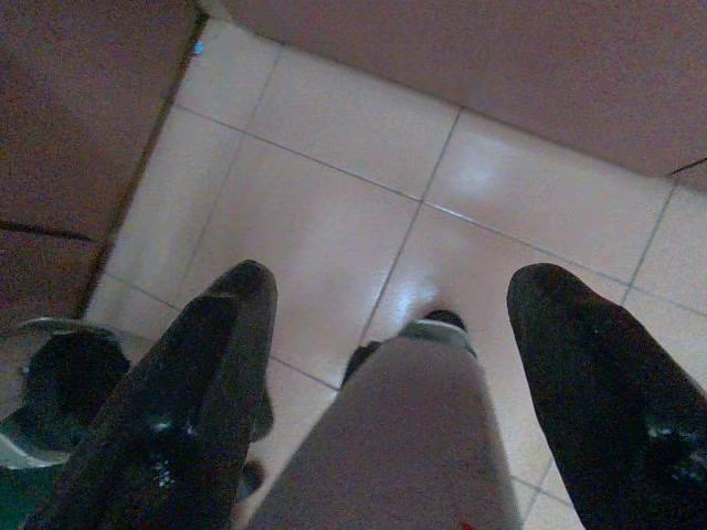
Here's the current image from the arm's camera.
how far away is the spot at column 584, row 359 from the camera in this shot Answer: 0.069 metres, roughly.
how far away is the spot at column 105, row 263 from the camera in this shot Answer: 0.734 metres, roughly.
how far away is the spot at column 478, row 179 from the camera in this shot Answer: 0.623 metres, roughly.
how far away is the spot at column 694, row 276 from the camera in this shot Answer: 0.567 metres, roughly.
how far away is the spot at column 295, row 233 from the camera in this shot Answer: 0.672 metres, roughly.
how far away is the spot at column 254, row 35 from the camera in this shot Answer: 0.703 metres, roughly.
